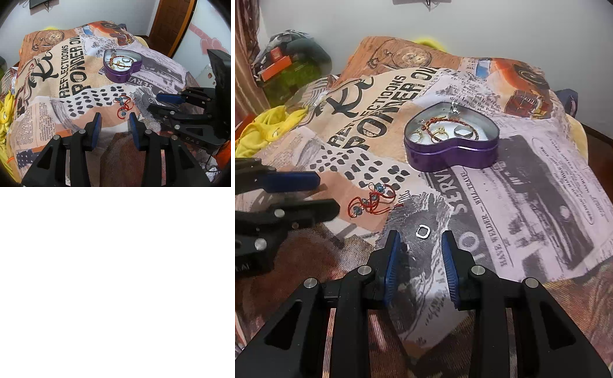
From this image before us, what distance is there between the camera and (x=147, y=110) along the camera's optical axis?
155 millimetres

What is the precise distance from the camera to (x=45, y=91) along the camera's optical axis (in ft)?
0.454

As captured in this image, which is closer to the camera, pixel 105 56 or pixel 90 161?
pixel 90 161

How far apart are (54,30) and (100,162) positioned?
0.662 m

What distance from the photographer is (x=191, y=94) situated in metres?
0.117

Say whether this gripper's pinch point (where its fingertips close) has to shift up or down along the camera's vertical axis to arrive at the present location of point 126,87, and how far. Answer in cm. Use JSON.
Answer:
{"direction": "up", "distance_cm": 4.5}

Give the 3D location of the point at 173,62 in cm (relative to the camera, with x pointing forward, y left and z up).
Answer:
(26.6, -21.3, 11.1)

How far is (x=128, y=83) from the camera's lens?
0.637ft

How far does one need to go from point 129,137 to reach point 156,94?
10.6cm

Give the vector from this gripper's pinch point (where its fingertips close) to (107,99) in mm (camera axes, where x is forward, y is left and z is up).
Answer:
(35, 16, 22)

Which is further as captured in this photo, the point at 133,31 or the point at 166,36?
the point at 133,31

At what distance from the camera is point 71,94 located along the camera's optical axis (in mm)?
162

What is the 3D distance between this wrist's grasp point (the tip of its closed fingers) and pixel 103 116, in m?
0.020

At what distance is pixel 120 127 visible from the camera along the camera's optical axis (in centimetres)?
13.3

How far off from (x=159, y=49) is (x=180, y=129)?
1959 millimetres

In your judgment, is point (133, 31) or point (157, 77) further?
point (133, 31)

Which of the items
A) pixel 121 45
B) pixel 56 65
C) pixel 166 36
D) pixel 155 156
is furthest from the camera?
pixel 166 36

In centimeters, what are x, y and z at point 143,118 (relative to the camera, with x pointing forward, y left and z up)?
(14.5, -4.8, -4.6)

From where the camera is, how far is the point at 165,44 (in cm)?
146.9

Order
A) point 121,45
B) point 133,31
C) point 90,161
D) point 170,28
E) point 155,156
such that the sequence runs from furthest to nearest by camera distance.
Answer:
1. point 133,31
2. point 170,28
3. point 121,45
4. point 90,161
5. point 155,156

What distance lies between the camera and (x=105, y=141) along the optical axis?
0.340 feet

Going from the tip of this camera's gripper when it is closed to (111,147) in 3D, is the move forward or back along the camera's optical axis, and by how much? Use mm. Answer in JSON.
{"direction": "back", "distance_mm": 30}

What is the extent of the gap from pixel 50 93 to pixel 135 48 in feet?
0.986

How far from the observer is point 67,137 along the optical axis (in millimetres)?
71

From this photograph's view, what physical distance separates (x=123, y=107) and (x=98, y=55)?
0.179m

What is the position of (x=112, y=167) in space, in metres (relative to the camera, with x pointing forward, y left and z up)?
(0.082, 0.004, -0.094)

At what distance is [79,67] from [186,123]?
0.762 ft
